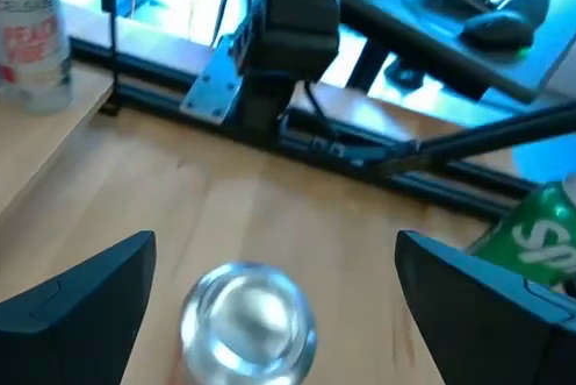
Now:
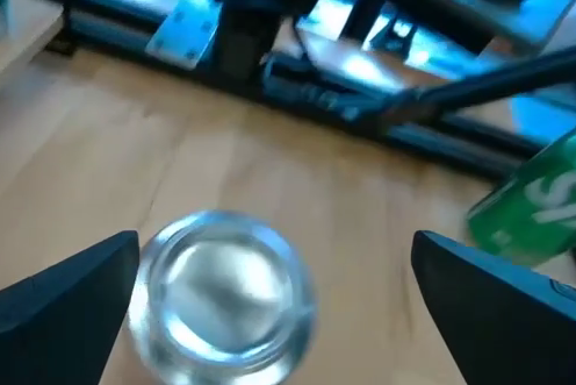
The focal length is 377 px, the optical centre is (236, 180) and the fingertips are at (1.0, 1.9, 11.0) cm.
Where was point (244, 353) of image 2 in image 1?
[265, 365]
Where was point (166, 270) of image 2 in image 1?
[209, 306]
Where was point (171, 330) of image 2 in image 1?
[213, 349]
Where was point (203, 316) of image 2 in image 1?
[237, 340]
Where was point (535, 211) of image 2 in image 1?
[521, 251]
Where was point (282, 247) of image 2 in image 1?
[294, 289]
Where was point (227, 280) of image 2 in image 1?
[253, 315]
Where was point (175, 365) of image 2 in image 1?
[215, 374]
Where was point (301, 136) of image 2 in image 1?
[314, 182]
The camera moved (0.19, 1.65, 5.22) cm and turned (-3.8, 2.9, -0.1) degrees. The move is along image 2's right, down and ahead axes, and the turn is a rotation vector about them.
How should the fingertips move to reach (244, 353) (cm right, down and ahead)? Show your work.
Same point in image 1: (265, 365)
Lens distortion: small
Without the rotation = (265, 365) rotated by (3.8, -2.9, 0.1) degrees = (245, 335)
Disparity in y = 335 - 353 = -18 px
Pixels from centre = 335 - 180 = 155 px
Depth = (focal length · move down - pixels from centre · move ahead) / disparity = (377 · 1.65 - 155 · 5.22) / (-18) = (622.05 - 809.1) / (-18) = -187.05 / (-18) = 10.4 cm
Right of the camera = (x - centre x) · depth / focal length = (244 - 236) · 10.4 / 377 = 0.2 cm
Down from the camera = (y - centre y) · depth / focal length = (353 - 180) · 10.4 / 377 = 4.8 cm
Offset = (right, down, depth) - fingertips = (0.2, 4.8, 10.4) - (1.0, 1.9, 11.0) = (-0.8, 2.9, -0.6) cm
If I closed now, would that point be between the fingertips? no
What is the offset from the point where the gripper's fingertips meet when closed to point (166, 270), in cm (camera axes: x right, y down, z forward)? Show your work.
Same point in image 1: (209, 306)
Lens distortion: small
Without the rotation = (209, 306) rotated by (3.8, -2.9, 0.1) degrees = (190, 279)
Disparity in x = 190 - 166 = 24 px
Pixels from centre = 190 - 236 = -46 px
Depth = (focal length · move right - pixels from centre · move ahead) / disparity = (377 · 0.19 - (-46) · 5.22) / 24 = (71.63 - (-240.12)) / 24 = 311.75 / 24 = 13.0 cm
Right of the camera = (x - centre x) · depth / focal length = (166 - 236) · 13.0 / 377 = -2.4 cm
Down from the camera = (y - centre y) · depth / focal length = (270 - 180) · 13.0 / 377 = 3.1 cm
Offset = (right, down, depth) - fingertips = (-2.4, 3.1, 13.0) - (1.0, 1.9, 11.0) = (-3.4, 1.2, 2.0) cm
If I closed now, would that point be between the fingertips? no
